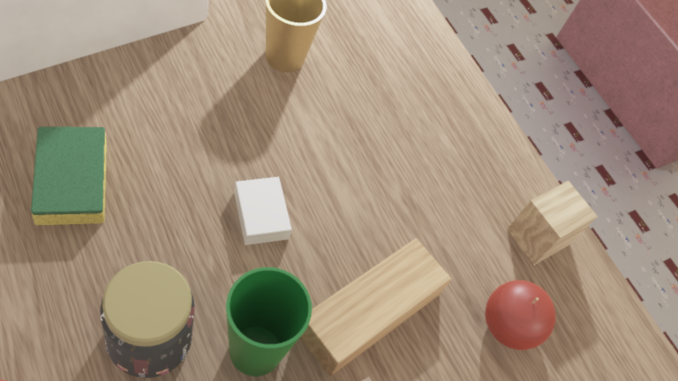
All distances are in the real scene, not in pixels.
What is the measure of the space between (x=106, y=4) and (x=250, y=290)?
1.228ft

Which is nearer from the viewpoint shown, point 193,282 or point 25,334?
point 25,334

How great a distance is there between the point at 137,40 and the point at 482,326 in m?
0.52

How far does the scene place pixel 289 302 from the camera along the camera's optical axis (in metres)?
0.68

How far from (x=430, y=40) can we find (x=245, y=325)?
47.4 cm

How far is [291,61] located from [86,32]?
9.27 inches

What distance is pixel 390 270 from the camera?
2.474ft

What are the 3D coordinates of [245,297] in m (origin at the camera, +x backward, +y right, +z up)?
(-0.675, -0.084, -0.097)

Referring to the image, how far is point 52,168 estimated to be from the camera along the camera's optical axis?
2.473ft

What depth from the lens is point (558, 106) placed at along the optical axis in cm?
218.9

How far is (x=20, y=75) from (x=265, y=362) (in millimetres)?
441

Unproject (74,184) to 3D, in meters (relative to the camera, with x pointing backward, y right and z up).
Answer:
(-0.749, -0.265, 0.006)

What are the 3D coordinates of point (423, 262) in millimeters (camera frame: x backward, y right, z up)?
(-766, 87, -74)

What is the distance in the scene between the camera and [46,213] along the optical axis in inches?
28.75

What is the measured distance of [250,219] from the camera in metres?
0.77

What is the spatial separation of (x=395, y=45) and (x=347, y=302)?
0.39 m

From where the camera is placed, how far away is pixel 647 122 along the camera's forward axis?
2111 millimetres

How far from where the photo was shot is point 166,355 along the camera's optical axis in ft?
2.13

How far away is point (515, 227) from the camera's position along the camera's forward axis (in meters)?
0.84
